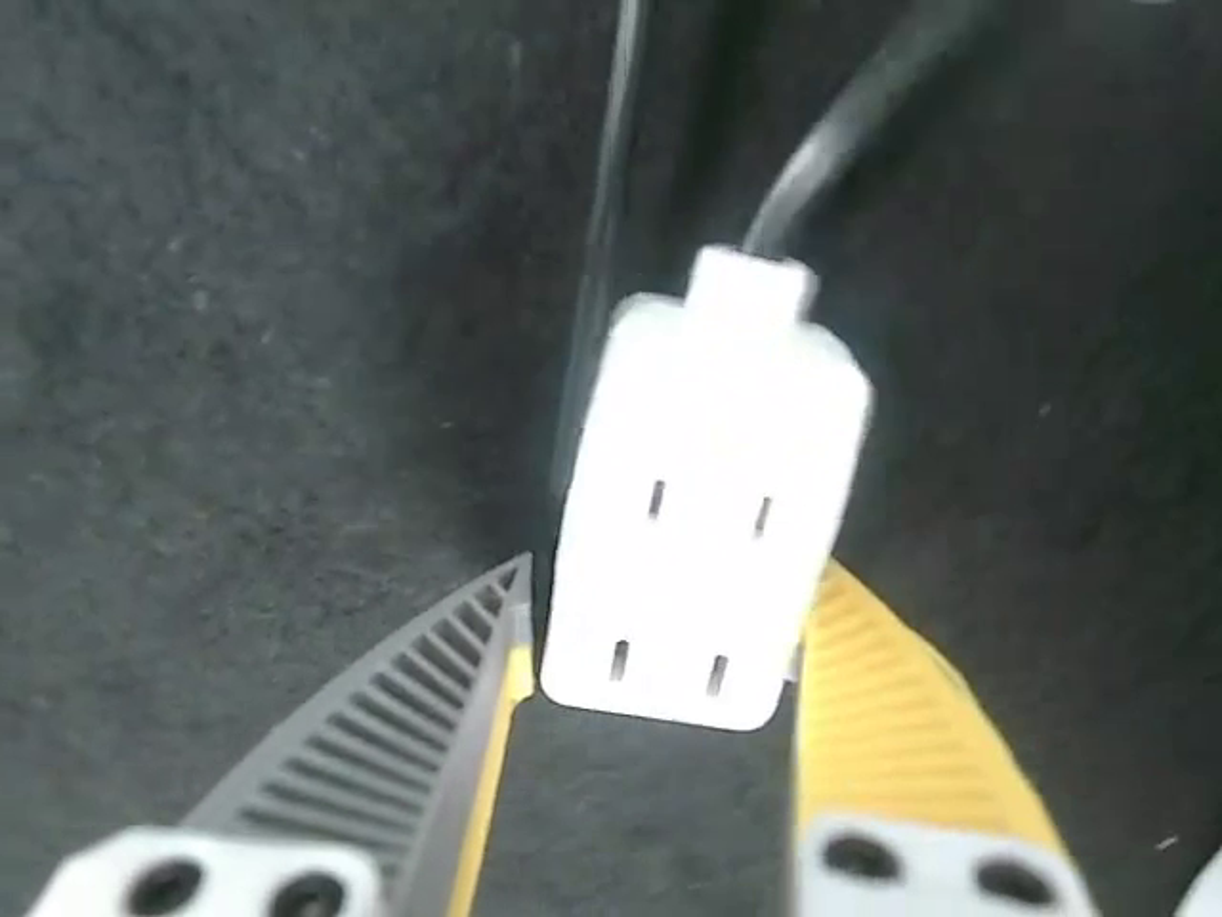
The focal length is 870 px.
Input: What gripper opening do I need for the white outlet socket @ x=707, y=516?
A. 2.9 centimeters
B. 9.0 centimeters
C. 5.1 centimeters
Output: A
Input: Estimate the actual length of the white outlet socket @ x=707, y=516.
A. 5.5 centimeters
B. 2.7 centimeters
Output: A
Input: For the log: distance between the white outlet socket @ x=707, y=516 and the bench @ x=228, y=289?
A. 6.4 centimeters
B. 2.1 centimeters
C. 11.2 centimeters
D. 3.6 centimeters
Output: A
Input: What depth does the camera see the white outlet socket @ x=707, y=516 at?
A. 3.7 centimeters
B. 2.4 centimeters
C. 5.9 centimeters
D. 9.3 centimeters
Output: D
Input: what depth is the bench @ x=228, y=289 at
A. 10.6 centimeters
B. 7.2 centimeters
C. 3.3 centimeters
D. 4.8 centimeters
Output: A
